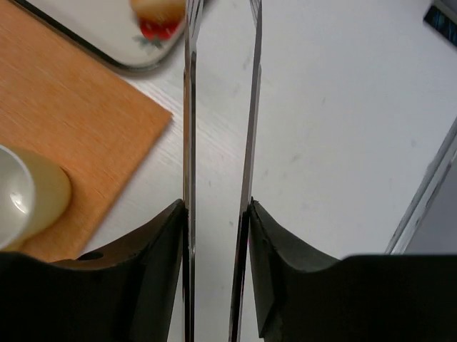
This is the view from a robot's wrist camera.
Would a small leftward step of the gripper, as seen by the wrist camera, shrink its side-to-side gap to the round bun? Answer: Yes
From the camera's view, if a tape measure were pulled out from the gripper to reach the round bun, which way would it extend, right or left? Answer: Left
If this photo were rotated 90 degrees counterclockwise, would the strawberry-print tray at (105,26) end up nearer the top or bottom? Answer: Bottom
